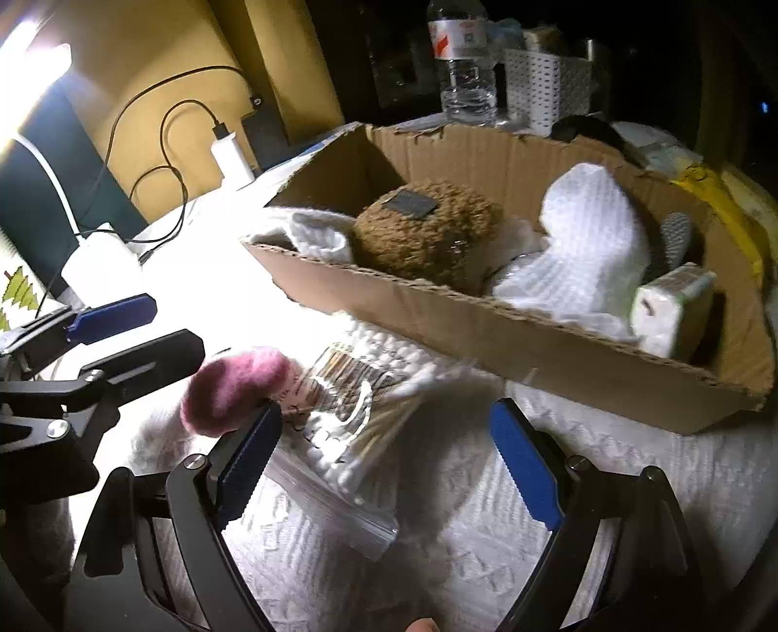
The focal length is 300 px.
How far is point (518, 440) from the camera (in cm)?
8.5
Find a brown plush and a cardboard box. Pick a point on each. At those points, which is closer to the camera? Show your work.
Brown plush: pixel (444, 246), depth ≈ 12.0 cm
Cardboard box: pixel (571, 363), depth ≈ 8.9 cm
Compare the depths: 8.9 < 12.0
Closer: cardboard box
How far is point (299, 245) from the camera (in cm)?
10.4
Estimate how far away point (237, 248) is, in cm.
24.3
